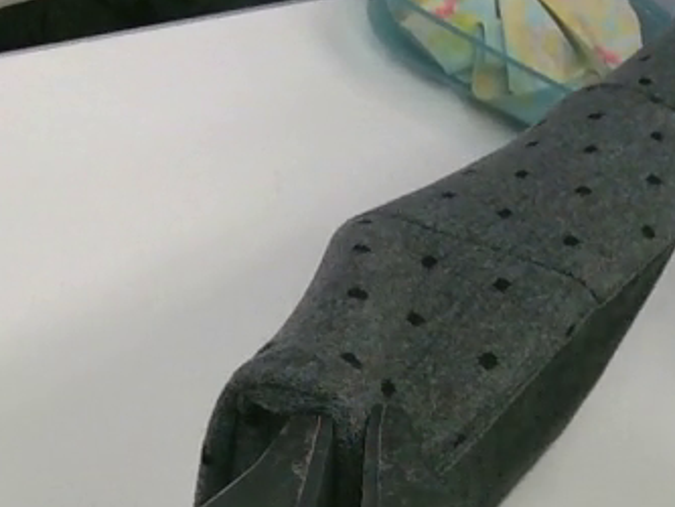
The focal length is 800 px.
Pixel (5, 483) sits 47 cm from the camera.
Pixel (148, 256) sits 59 cm from the camera.
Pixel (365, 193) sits 69 cm from the camera.
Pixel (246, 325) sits 58 cm from the camera.
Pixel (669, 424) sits 65 cm from the camera.
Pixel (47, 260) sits 56 cm from the camera.
